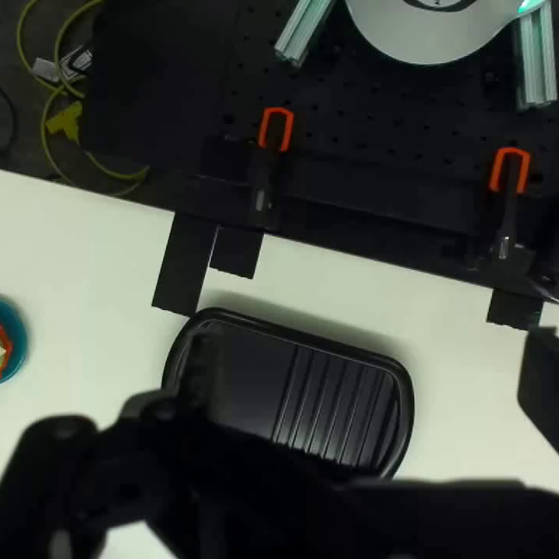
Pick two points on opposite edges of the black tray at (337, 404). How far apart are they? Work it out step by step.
True span ~ 26.0 cm
Edges: (173, 343), (411, 427)
Apparent span = sqrt((411 - 173)**2 + (427 - 343)**2) = 252 px
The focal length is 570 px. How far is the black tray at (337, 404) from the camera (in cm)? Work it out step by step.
Depth = focal length * true span / apparent span = 570 * 26.0 / 252 = 58.8 cm
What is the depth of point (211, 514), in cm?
9.6
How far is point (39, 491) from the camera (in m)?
0.093
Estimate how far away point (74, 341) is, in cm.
64.7
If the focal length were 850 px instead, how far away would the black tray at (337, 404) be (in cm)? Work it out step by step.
Depth = focal length * true span / apparent span = 850 * 26.0 / 252 = 87.7 cm
